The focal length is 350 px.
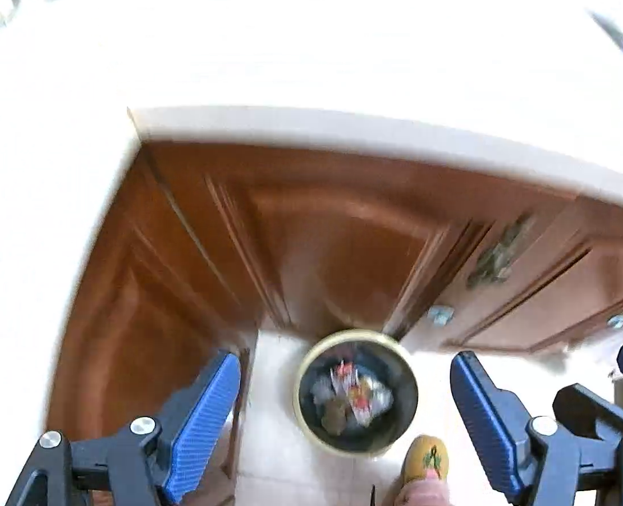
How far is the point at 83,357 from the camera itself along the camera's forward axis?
10.25 inches

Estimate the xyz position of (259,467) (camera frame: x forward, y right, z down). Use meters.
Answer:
(0.805, -0.153, 0.563)

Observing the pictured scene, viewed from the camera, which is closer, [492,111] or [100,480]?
[100,480]

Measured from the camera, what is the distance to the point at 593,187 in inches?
8.73

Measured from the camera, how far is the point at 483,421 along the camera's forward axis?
8.4 cm

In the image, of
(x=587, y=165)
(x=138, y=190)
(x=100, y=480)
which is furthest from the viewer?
(x=138, y=190)

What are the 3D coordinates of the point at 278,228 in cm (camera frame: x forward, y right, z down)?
(38.5, -3.7, -2.7)

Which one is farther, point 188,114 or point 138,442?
point 188,114

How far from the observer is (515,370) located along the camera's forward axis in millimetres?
853

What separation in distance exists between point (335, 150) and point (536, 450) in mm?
232

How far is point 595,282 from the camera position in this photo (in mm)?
376

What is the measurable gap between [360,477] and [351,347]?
37.1 centimetres

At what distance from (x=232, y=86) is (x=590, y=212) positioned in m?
0.34

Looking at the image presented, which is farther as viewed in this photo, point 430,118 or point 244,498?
point 244,498

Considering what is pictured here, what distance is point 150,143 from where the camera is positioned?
276 mm

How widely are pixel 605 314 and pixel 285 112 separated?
2.091 ft

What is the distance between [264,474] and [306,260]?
680 mm

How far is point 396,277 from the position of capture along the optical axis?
454 millimetres

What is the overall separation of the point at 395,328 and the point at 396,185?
468 millimetres

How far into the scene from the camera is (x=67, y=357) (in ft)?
0.78

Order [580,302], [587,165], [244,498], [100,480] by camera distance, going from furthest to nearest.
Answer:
[244,498]
[580,302]
[587,165]
[100,480]

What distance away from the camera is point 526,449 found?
6.6 cm

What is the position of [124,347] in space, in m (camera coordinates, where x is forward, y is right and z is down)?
(0.336, -0.205, 0.099)
